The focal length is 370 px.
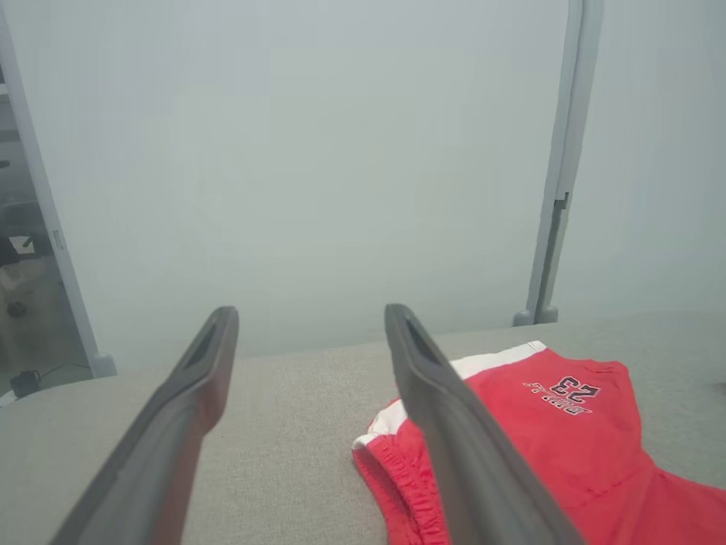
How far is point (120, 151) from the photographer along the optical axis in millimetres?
591

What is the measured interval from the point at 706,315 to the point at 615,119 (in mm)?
421

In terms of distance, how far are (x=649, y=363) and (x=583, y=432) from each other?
0.624 feet

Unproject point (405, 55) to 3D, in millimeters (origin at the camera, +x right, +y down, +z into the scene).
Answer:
(72, -372, 656)

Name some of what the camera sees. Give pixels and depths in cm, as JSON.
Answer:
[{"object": "shorts", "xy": [560, 431], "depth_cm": 32.9}]

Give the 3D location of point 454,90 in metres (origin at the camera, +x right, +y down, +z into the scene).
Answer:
(0.164, -0.329, 0.700)

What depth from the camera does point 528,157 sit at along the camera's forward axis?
782mm

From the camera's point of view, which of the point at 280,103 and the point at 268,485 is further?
the point at 280,103

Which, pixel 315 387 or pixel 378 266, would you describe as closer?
pixel 315 387

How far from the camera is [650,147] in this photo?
83.5 cm

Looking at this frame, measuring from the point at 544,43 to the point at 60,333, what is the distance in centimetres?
189.2

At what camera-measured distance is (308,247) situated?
0.729 meters

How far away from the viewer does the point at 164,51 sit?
1.816 feet

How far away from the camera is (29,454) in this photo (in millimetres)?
302

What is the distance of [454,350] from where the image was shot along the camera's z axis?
480mm

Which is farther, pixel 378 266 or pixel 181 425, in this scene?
pixel 378 266

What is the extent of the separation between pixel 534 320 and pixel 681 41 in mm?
622

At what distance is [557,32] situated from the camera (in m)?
0.716
